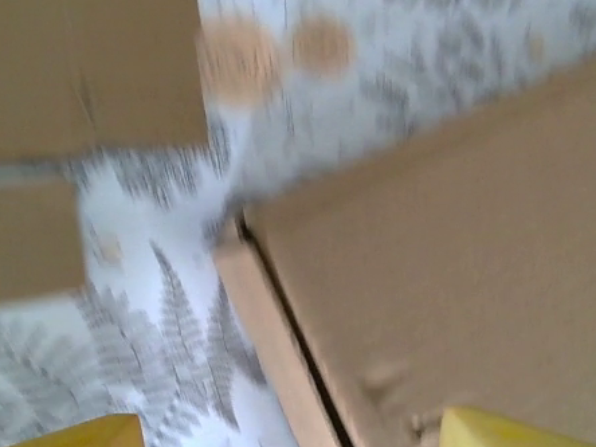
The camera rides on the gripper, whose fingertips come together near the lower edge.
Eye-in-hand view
From the tips of the fingers, how far is it to the box near (11, 42)? 17.8 cm.
Forward gap along the gripper's pointing direction between gripper tips and the cardboard near (509, 265)? 9.2 cm.
left or right for the cardboard near (509, 265) Right.
